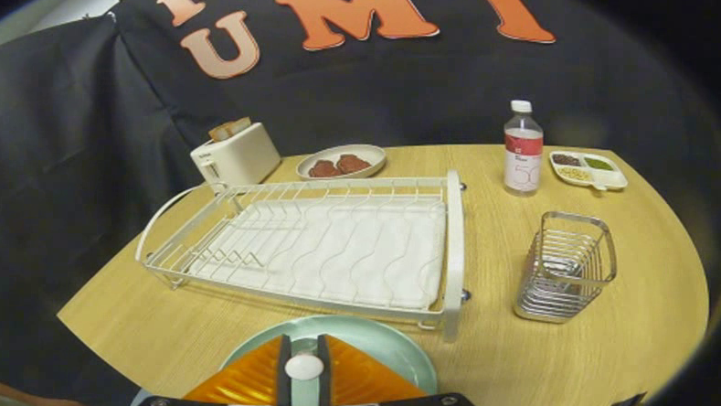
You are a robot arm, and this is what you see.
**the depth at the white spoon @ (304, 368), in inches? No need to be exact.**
That's 4 inches.

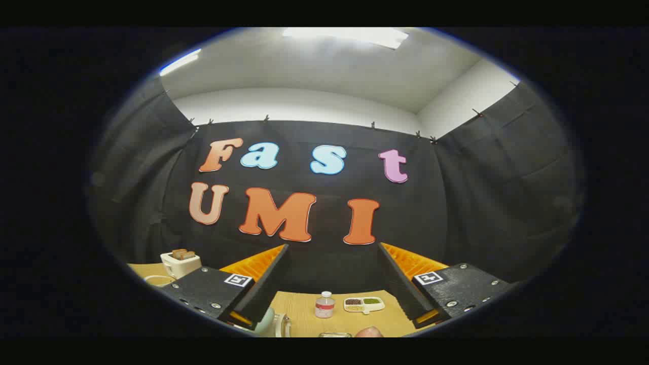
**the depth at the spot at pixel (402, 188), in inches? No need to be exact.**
That's 24 inches.

